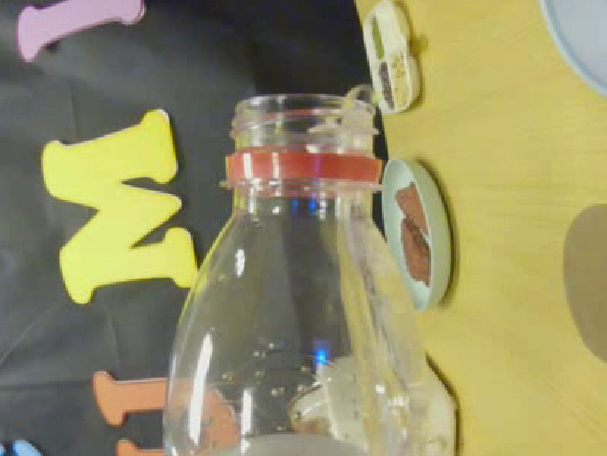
Prompt: How far apart are the spot at pixel [144, 168] and the bottle at pixel [294, 403] in real space, point to point?
(a) 79 centimeters (b) 42 centimeters
Response: a

Prompt: Distance of the bottle at pixel [294, 403] from the lens?
(a) 4 centimeters (b) 8 centimeters
Response: b

Prompt: What's the depth of the spot at pixel [27, 214] in this frame?
(a) 172 centimeters (b) 82 centimeters (c) 19 centimeters (d) 39 centimeters
Response: b

Prompt: The spot at pixel [113, 281] — depth?
(a) 155 centimeters (b) 566 centimeters (c) 81 centimeters (d) 297 centimeters
Response: c

